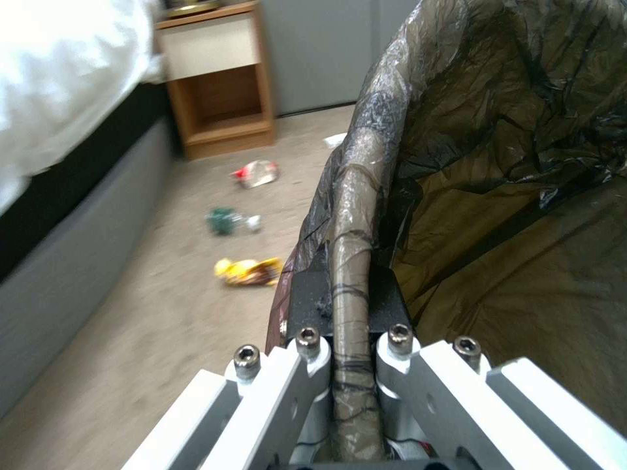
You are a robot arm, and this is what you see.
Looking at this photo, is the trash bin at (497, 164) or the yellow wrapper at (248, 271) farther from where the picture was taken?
the yellow wrapper
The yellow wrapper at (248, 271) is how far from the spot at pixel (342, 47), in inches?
39.7 in
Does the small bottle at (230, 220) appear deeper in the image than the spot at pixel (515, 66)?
yep
